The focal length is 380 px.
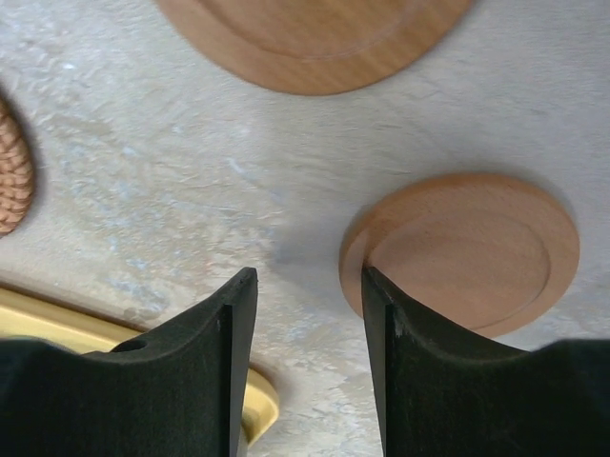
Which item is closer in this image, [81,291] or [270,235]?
[270,235]

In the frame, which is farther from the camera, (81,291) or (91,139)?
(81,291)

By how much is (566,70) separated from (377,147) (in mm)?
55

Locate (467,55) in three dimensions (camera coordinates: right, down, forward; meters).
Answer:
(0.043, -0.049, 0.102)

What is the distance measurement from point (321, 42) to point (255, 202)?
63 mm

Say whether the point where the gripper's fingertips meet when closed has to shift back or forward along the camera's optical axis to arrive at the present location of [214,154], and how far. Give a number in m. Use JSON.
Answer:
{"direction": "back", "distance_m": 0.020}

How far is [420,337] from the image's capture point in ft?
0.257

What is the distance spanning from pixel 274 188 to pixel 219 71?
43 millimetres

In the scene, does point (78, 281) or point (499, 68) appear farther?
point (78, 281)

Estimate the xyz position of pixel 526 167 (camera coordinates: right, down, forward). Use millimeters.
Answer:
(70, -22, 122)

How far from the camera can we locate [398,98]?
0.366ft

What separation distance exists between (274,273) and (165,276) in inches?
2.07

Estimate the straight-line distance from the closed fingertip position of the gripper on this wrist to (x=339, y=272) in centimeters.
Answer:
1.5

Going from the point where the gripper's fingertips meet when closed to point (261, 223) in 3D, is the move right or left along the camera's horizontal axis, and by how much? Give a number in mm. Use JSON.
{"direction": "left", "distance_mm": 18}

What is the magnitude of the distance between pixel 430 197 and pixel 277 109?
0.059 metres

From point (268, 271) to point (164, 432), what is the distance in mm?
104

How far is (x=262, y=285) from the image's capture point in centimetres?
17.1

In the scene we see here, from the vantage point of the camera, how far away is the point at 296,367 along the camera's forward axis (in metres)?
0.213

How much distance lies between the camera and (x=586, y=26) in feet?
0.312

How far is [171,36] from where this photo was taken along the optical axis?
106 millimetres

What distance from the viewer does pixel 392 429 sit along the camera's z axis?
0.093 metres

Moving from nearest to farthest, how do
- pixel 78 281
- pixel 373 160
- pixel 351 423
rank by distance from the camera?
1. pixel 373 160
2. pixel 78 281
3. pixel 351 423

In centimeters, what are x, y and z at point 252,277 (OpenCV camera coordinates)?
(-2.1, 1.6, 13.4)

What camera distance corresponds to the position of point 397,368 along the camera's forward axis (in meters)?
0.086

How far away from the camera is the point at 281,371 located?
21.9cm

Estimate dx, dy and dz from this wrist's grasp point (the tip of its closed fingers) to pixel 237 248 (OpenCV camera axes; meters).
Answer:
(-0.030, -0.009, 0.008)

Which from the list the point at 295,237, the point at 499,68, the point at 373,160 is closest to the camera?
the point at 499,68
